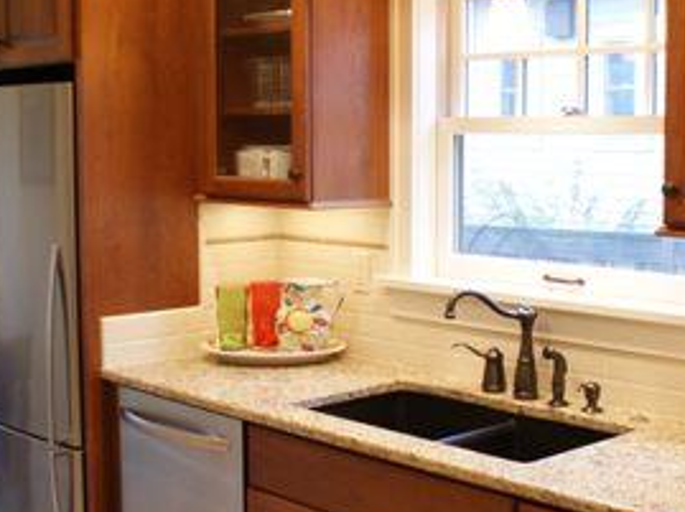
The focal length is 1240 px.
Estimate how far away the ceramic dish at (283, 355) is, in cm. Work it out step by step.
Edges: (205, 355), (343, 354)
Real size ~ 38.4 cm
Size in the image = sqrt((343 - 205)**2 + (355 - 354)**2) = 138 px
Distance from the camera = focal length * real size / size in the image = 1240 * 38.4 / 138 = 345.0 cm
